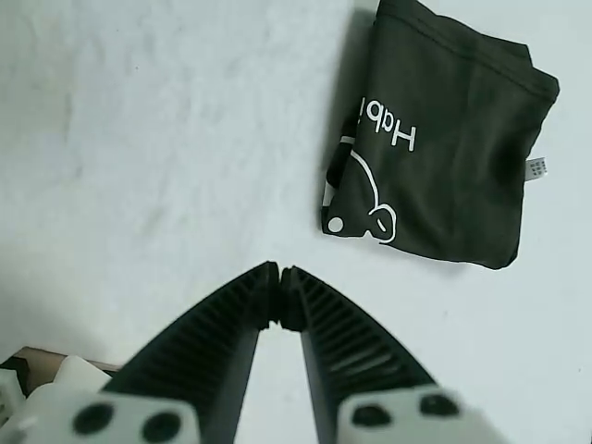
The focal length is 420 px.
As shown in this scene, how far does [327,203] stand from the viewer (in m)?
0.290

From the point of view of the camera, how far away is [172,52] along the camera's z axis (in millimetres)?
251

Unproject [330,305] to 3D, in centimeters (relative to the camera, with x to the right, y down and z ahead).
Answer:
(0.7, 2.2, 11.2)

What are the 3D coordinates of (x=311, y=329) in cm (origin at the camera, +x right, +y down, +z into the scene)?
(0.2, 2.6, 10.2)

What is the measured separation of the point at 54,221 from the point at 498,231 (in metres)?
0.293

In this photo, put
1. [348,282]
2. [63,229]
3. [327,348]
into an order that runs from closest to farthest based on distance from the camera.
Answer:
[327,348]
[63,229]
[348,282]

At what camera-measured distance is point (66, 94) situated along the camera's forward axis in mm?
232

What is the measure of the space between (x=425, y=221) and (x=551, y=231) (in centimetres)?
16.2

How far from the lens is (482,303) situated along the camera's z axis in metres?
0.353

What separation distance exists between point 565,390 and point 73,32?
0.488 meters

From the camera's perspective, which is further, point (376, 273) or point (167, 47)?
point (376, 273)

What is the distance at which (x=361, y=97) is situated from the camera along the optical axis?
0.985 feet

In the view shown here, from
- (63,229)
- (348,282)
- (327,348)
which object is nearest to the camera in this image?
(327,348)

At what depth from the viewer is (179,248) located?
0.258 metres

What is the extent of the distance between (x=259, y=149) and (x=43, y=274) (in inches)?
5.69

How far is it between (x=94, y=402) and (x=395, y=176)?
24.2 centimetres

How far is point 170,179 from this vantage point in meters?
0.254

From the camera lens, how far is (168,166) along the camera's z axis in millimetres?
253

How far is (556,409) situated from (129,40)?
1.524ft

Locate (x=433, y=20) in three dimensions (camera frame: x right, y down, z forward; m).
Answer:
(0.087, -0.137, 0.284)

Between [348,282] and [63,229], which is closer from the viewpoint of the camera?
[63,229]

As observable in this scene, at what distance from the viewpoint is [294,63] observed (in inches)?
11.04

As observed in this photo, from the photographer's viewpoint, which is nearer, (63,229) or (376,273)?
(63,229)
